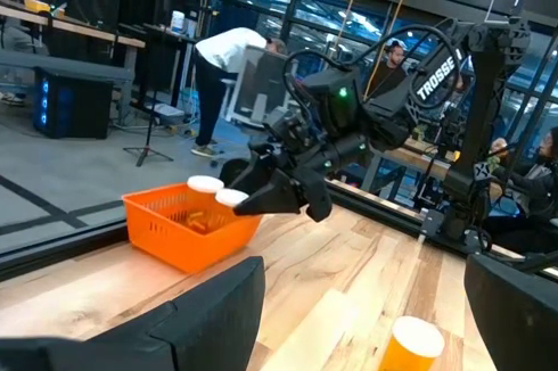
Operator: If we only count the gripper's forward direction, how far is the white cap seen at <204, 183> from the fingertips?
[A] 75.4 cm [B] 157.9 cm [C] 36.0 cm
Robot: [C]
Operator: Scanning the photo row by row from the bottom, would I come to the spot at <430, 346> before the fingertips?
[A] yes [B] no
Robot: [A]
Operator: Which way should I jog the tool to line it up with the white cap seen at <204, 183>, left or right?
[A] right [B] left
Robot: [B]
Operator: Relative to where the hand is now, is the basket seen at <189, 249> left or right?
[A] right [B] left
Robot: [B]
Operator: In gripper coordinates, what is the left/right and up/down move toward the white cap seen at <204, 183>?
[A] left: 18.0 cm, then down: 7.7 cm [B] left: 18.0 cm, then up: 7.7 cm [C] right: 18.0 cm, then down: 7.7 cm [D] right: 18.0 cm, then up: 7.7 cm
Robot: [A]
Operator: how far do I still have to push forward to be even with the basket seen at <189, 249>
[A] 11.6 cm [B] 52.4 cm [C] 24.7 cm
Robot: [C]
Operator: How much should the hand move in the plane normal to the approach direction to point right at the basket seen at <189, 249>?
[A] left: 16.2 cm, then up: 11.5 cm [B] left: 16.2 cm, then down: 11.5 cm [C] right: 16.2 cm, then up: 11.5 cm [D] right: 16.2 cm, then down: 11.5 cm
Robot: [B]
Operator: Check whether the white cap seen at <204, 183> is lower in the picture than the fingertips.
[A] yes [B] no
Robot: [B]
